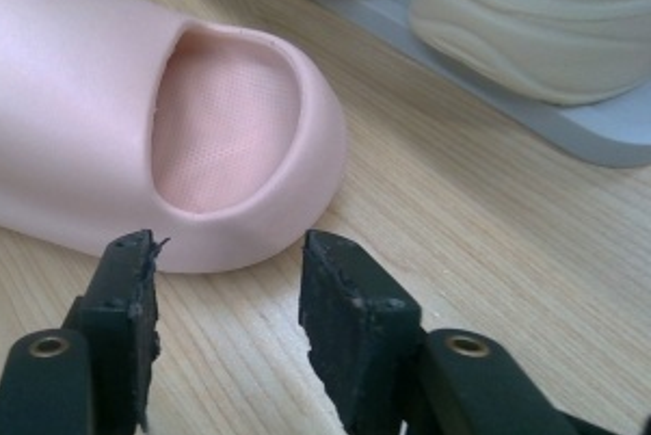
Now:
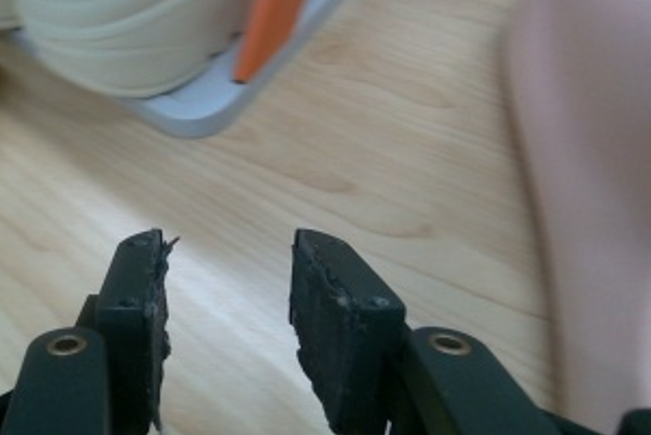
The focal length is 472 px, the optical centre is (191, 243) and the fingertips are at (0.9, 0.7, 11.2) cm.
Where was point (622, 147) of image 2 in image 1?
out of view
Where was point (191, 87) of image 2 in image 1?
[625, 102]
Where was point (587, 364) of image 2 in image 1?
out of view
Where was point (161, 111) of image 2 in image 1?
[583, 125]
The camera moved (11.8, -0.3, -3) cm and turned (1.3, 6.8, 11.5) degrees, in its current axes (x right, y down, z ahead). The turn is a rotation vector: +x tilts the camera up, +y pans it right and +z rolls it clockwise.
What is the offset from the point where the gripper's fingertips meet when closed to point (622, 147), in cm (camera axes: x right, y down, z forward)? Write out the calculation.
Match in image 1: out of view, so can't triangulate
Depth by eye ≈ 14.8 cm
Right of the camera ≈ 13.7 cm
Down from the camera ≈ -3.1 cm
From the fingertips = (right, down, depth) - fingertips = (13.7, -3.1, 14.8) - (0.9, 0.7, 11.2) = (12.8, -3.8, 3.6) cm
Would the fingertips close on that exact spot? no
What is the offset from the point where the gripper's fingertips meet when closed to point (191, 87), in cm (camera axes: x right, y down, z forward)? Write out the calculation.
Match in image 1: (625, 102)
Lens distortion: small
Corrected for the turn = (625, 102) rotated by (-1.3, -6.8, -11.5) degrees = (498, 55)
Shift in x = 498 - 191 = 307 px
Pixels from centre = 498 - 191 = 307 px
Depth = (focal length × move right - pixels from centre × move ahead) / shift = (472 × 11.8 - 307 × (-3)) / 307 = (5569.6 - (-921)) / 307 = 6490.6 / 307 = 21.1 cm
Right of the camera = (x - centre x) × depth / focal length = (191 - 191) × 21.1 / 472 = 0.0 cm
Down from the camera = (y - centre y) × depth / focal length = (87 - 243) × 21.1 / 472 = -7.0 cm
From the fingertips = (right, down, depth) - fingertips = (0.0, -7.0, 21.1) - (0.9, 0.7, 11.2) = (-0.9, -7.7, 9.9) cm
Would the fingertips close on that exact spot? no
